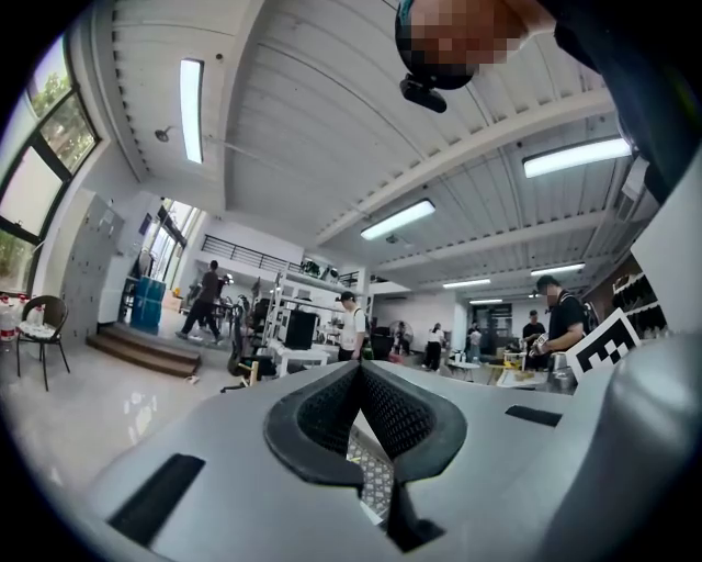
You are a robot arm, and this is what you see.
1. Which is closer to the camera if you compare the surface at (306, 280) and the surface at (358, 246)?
surface at (306, 280)
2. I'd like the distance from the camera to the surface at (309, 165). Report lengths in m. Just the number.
1.65
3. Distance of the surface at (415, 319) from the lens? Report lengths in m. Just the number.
5.51
